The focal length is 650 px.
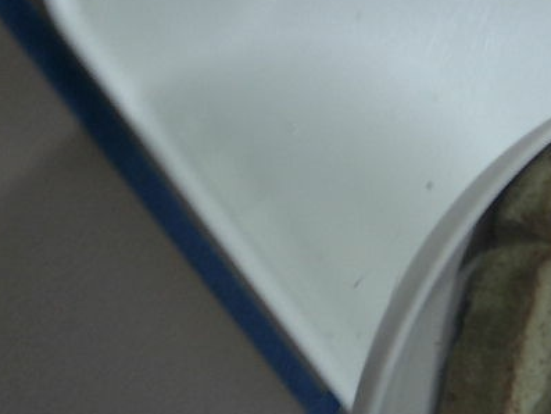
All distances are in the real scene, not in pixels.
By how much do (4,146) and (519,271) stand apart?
15.0 cm

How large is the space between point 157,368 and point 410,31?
15.4cm

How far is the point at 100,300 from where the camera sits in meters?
0.216

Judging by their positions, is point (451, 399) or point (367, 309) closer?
point (451, 399)

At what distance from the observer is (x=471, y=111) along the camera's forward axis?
0.260m

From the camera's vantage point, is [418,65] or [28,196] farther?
[418,65]

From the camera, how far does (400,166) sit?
9.87 inches

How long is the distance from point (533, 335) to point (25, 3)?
6.59 inches

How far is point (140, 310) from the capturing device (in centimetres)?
22.2

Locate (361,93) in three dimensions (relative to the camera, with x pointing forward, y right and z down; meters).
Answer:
(0.239, 0.032, -0.042)

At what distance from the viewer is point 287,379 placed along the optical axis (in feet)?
0.818

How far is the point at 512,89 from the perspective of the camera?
26.7 cm

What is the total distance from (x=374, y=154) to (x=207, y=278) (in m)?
0.078

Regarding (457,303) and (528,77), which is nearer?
(457,303)

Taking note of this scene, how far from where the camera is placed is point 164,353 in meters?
0.228

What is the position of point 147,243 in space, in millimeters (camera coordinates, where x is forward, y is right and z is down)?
(219, -43, 12)

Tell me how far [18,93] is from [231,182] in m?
0.073

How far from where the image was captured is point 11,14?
0.190 meters

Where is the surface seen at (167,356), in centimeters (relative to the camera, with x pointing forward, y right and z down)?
(22.8, -3.7, 5.1)

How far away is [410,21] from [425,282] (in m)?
0.124

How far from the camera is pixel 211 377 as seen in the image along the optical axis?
237 millimetres

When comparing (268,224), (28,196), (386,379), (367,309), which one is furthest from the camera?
(367,309)

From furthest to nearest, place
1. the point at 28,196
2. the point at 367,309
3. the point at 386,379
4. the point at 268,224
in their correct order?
1. the point at 367,309
2. the point at 268,224
3. the point at 28,196
4. the point at 386,379
